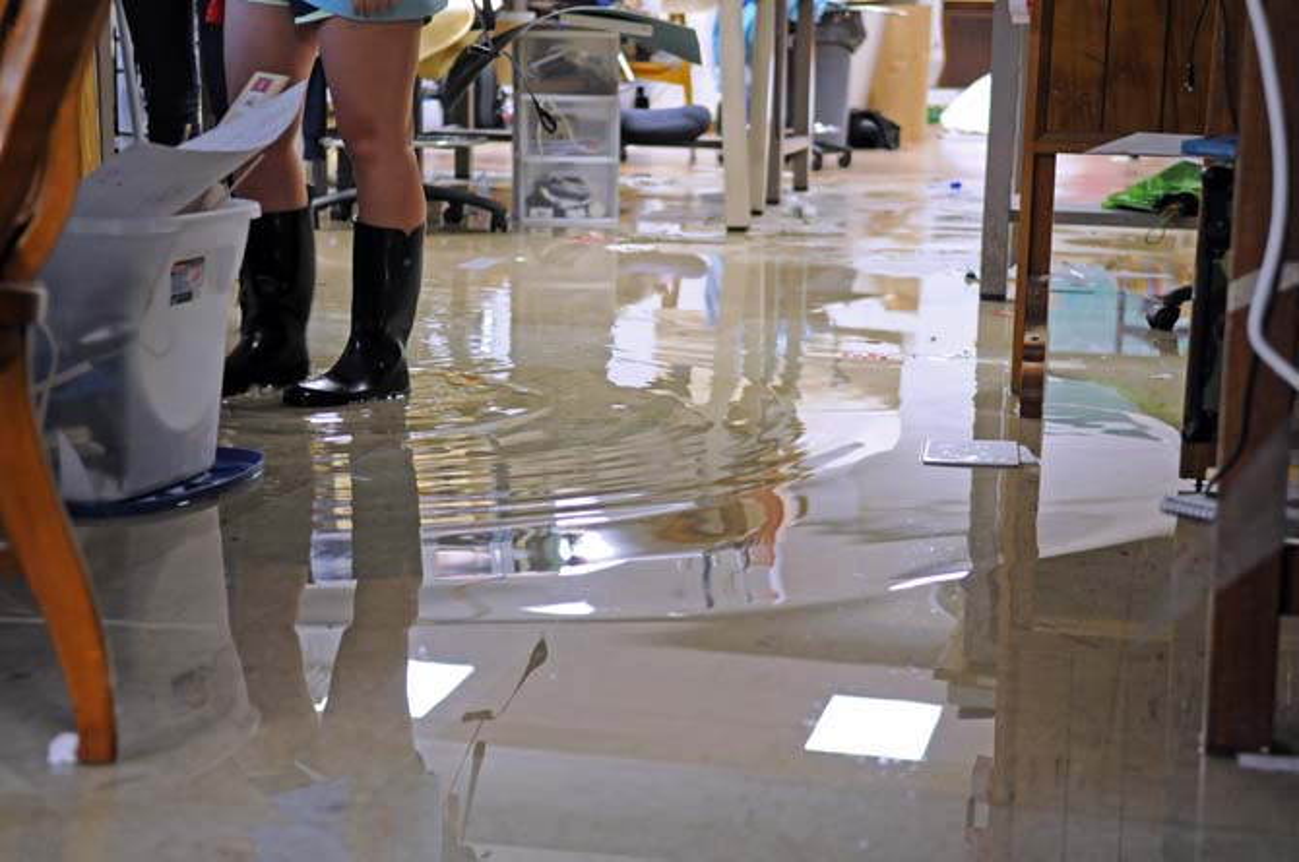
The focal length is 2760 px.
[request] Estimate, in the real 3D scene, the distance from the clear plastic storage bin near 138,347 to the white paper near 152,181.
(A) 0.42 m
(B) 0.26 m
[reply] (B)
